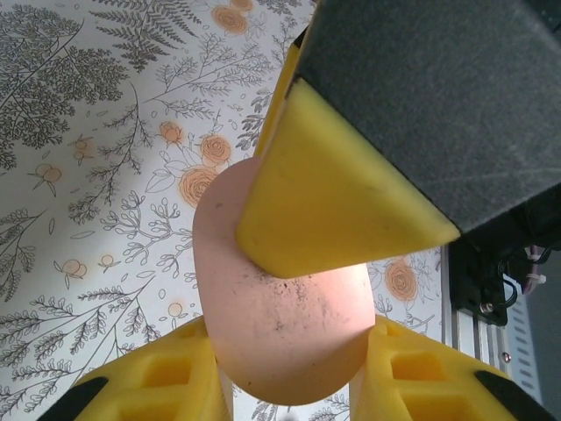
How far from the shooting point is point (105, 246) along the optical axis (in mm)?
226

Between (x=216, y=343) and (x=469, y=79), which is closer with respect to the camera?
(x=469, y=79)

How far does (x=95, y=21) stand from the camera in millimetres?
296

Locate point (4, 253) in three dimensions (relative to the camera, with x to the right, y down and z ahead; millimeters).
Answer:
(-165, 25, 200)

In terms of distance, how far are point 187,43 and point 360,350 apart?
34.1 cm

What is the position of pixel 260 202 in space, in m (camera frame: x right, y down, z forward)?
(-0.004, -0.002, 0.062)

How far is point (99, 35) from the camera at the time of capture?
292 millimetres

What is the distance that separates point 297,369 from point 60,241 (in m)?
0.202

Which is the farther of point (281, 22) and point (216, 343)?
point (281, 22)

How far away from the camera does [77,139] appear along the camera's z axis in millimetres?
247

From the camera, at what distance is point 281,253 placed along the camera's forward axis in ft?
0.232

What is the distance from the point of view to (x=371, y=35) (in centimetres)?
4.1

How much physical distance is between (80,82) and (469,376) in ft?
1.023

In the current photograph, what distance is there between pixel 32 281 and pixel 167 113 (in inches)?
6.36

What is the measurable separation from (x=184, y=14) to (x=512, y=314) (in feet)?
1.574

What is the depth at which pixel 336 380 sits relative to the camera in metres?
0.077

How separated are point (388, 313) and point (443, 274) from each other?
3.65 inches

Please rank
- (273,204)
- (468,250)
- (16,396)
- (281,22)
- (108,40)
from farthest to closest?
(281,22) → (468,250) → (108,40) → (16,396) → (273,204)

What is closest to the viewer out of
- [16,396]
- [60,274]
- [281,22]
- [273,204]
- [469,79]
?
[469,79]

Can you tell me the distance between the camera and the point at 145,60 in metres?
0.302

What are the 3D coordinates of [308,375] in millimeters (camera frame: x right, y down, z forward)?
(6, 37, 75)

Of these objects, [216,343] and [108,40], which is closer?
[216,343]

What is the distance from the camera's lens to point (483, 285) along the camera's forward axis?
0.365m
